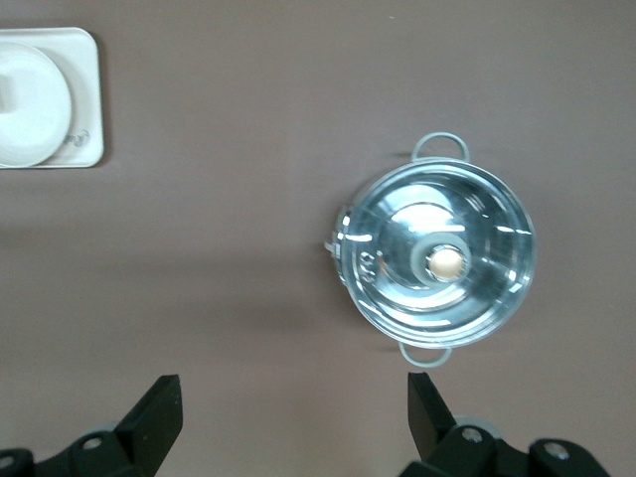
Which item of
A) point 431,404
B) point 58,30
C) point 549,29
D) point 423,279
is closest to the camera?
point 431,404

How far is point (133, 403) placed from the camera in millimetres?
687

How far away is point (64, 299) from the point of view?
2.215 feet

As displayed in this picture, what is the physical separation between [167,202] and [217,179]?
0.309 ft

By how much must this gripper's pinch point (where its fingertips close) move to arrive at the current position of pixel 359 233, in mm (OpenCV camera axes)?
(65, -70, 376)

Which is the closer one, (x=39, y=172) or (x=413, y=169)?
(x=413, y=169)

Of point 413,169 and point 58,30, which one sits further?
point 58,30

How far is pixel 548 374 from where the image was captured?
630mm

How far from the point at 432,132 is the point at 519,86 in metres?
0.146

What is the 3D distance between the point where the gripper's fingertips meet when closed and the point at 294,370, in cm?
52.3

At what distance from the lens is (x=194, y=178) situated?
0.636 metres

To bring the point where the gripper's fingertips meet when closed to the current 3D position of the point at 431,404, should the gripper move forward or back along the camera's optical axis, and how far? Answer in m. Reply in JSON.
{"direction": "back", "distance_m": 0.042}

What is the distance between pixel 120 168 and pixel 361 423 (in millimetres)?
598

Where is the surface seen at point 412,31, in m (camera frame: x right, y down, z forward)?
(0.142, -0.321, 0.587)

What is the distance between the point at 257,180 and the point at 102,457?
555mm

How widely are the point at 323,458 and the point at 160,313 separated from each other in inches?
15.09

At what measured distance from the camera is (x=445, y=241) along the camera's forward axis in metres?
0.456

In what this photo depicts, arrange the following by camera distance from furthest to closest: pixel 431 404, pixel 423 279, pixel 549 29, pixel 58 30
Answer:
pixel 58 30, pixel 549 29, pixel 423 279, pixel 431 404

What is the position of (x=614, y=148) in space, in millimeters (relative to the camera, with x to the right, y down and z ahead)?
(452, -141, 585)

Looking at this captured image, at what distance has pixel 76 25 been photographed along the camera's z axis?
0.620 meters

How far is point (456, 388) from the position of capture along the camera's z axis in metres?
0.643

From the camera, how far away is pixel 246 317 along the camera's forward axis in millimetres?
656

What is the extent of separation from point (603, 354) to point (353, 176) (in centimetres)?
50.0

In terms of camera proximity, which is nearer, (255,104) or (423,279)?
(423,279)

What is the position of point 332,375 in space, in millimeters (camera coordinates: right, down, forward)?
(20, 231, 656)

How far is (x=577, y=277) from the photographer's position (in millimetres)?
610

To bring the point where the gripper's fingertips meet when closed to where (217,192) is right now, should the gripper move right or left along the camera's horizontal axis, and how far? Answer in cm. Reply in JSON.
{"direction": "left", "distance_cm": 16.0}
